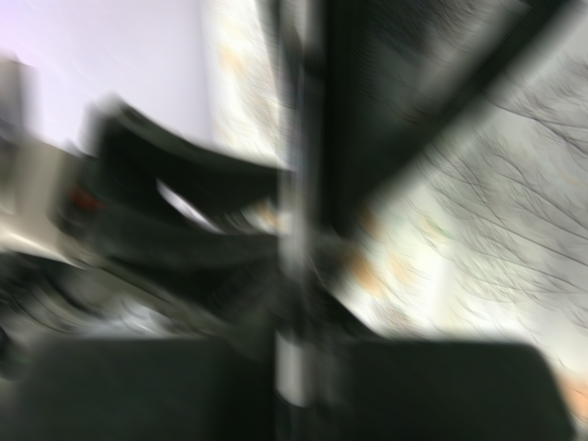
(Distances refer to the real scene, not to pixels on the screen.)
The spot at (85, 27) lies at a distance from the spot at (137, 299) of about six hundred millimetres.
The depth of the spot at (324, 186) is one hundred eighty millimetres.
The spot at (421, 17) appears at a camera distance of one hundred sixty-one millimetres.
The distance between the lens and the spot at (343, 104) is one hundred forty-five millimetres.
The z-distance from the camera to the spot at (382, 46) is one hundred eighty-nine millimetres.
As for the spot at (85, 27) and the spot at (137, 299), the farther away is the spot at (85, 27).
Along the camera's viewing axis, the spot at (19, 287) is one hundred eighty-three millimetres out.
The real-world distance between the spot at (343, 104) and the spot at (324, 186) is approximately forty-six millimetres.
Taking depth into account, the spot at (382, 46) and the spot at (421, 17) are thirty millimetres apart.
